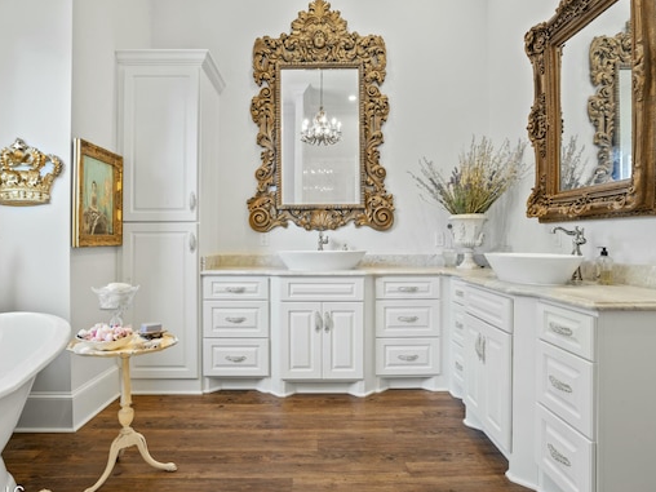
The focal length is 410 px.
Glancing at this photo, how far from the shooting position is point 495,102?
3537 mm

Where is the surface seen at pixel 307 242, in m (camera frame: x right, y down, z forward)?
(-0.18, -0.04, 3.60)

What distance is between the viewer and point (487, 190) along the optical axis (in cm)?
318

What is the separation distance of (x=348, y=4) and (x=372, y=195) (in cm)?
172

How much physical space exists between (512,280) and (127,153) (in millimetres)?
2727

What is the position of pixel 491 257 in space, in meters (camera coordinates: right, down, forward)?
(0.86, 0.06, 2.17)

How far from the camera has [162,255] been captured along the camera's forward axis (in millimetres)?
3024

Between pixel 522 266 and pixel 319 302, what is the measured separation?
146 centimetres

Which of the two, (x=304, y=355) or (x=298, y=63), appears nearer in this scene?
(x=304, y=355)

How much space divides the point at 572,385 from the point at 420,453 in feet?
3.14

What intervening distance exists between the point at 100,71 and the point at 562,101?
9.96ft

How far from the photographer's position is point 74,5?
246 cm

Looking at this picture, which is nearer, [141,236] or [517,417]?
[517,417]

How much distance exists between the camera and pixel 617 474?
4.76 ft

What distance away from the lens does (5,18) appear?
243cm

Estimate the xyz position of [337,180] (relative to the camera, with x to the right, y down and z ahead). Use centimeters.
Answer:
(8, -58, 358)

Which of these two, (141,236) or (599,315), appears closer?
(599,315)

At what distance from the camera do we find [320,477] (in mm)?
1971

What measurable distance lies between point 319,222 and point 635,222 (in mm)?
2233

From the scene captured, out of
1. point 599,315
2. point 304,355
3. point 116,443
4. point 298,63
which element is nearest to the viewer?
point 599,315

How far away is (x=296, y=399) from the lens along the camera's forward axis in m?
2.95

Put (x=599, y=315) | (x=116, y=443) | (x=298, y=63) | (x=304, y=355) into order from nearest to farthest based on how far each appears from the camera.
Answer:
(x=599, y=315) → (x=116, y=443) → (x=304, y=355) → (x=298, y=63)

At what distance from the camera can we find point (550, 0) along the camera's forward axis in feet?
8.90
